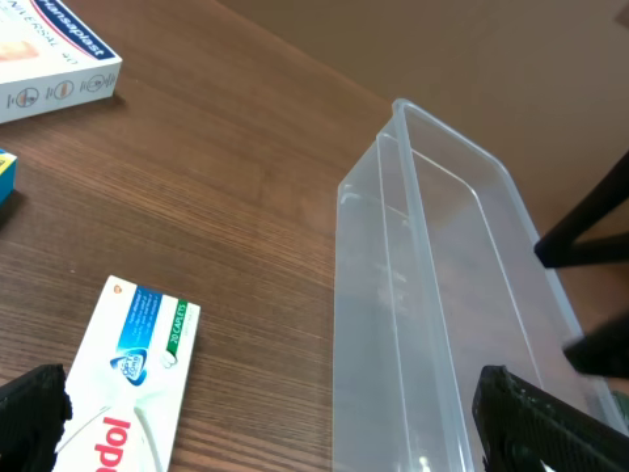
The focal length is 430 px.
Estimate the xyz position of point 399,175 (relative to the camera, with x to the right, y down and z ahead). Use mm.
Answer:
(59, -43, 308)

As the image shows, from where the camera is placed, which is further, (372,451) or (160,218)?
(160,218)

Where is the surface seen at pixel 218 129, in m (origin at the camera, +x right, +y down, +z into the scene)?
(-0.085, -0.094, 0.367)

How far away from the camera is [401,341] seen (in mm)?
230

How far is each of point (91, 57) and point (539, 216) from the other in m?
0.664

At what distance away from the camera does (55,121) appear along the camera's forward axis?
27.1 centimetres

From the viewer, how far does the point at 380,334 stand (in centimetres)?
25.1

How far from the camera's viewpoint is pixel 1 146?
237 millimetres

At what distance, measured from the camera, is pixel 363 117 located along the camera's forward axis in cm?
55.5

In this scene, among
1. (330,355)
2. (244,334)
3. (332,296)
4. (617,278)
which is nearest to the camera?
(244,334)

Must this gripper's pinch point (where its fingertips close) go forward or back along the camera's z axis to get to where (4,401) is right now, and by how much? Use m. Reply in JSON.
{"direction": "back", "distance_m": 0.025}

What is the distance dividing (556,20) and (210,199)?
504mm

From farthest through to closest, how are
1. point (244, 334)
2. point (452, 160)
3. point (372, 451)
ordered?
point (452, 160) → point (244, 334) → point (372, 451)

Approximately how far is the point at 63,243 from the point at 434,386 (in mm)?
206

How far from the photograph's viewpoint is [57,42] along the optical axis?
0.264 metres

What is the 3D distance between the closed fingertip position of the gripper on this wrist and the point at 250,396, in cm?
15.6

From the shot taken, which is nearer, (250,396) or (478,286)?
(250,396)

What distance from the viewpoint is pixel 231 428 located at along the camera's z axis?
0.724 feet

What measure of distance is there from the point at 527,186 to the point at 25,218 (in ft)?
2.463

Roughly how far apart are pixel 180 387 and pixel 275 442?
0.069 meters

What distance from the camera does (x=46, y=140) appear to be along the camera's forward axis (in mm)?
258

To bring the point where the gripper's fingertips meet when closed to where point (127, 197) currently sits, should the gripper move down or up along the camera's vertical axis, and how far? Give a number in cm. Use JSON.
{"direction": "up", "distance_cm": 5.9}

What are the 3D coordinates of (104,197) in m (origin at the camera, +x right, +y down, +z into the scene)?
(-0.134, -0.025, 0.259)

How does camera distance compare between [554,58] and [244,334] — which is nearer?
[244,334]

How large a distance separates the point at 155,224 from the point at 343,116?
1.058 ft

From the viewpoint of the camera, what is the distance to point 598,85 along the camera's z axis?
2.027 feet

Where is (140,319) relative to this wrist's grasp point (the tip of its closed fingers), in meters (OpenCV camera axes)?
(-0.075, 0.007, 0.107)
